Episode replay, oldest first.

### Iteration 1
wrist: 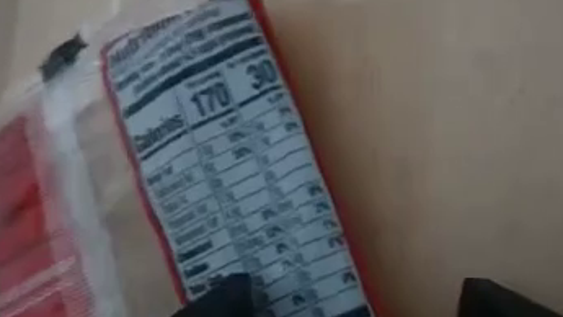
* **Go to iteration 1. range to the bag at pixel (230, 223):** 4 inches.

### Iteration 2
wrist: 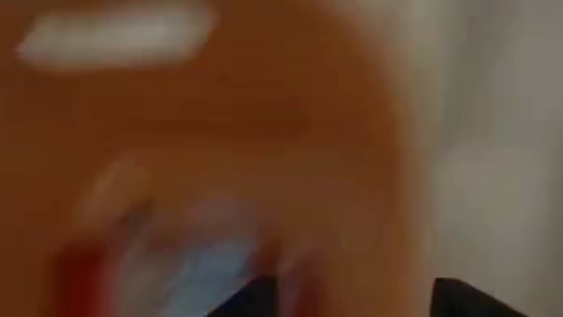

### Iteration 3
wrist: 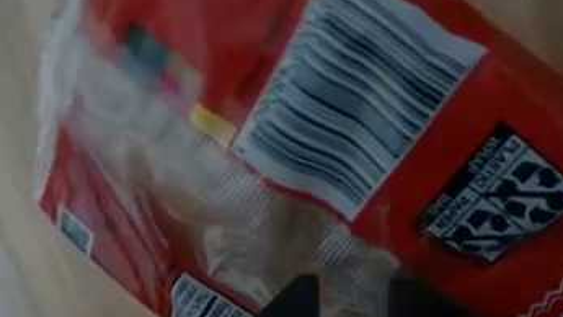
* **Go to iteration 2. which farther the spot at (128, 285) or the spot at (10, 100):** The spot at (128, 285).

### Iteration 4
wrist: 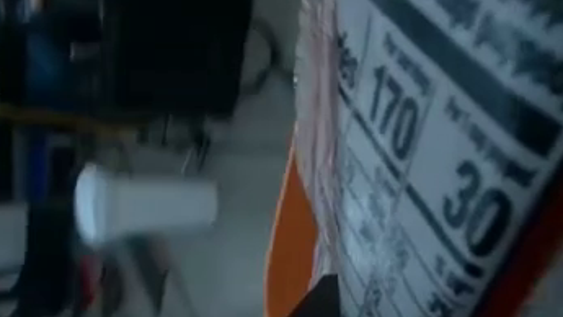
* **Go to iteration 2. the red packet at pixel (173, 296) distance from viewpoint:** 9 inches.
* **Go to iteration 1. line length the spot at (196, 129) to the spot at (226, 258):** 1 inch.
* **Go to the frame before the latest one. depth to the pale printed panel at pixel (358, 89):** 3 inches.
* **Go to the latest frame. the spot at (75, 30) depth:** 98 inches.
